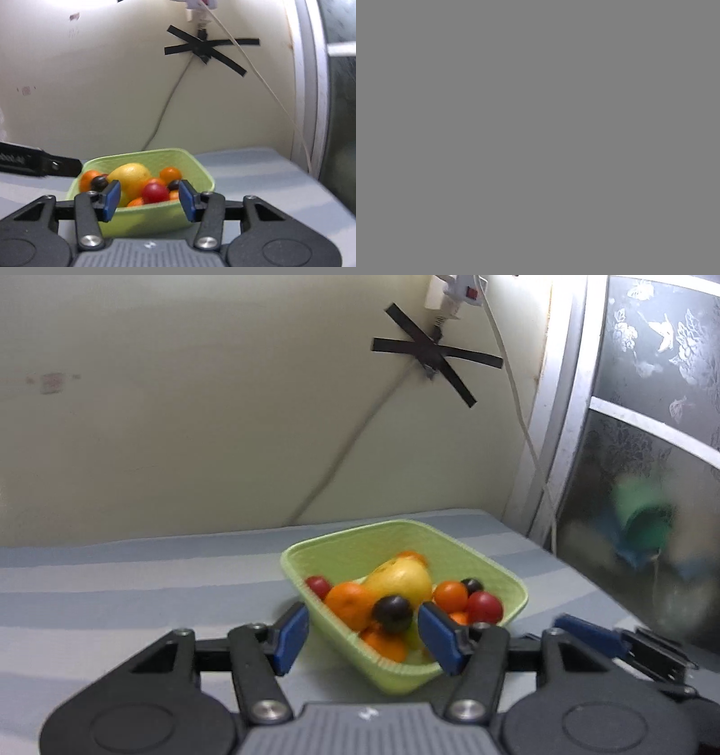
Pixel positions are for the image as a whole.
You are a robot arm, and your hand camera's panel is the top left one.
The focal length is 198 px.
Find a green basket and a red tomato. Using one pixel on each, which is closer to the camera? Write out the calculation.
Green basket: pixel (202, 177), depth ≈ 23.9 cm
Red tomato: pixel (155, 193), depth ≈ 19.5 cm
Depths: 19.5 < 23.9
Closer: red tomato
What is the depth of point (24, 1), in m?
0.414
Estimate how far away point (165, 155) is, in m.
0.343
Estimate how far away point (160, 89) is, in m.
0.444
